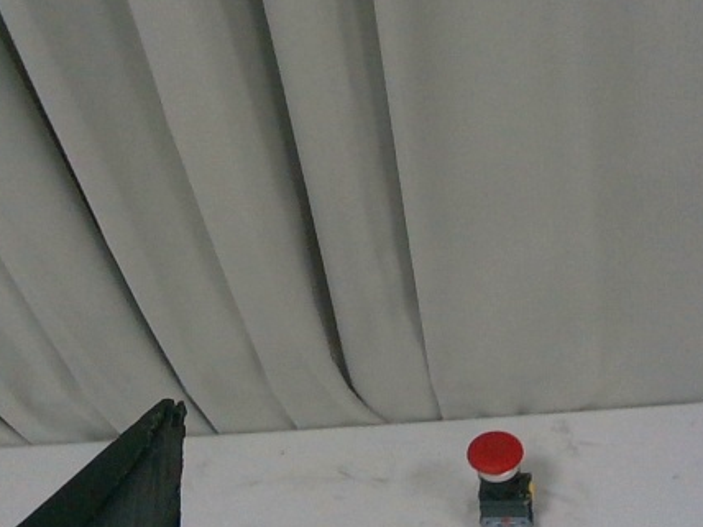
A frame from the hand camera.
the curtain at pixel (501, 102) z distance from camera (millimeters) = 424
the red button at pixel (498, 488) z distance from camera (millimeters) = 464
pixel (695, 207) depth (from camera) (millimeters) = 438
pixel (142, 393) camera depth (millimeters) = 643
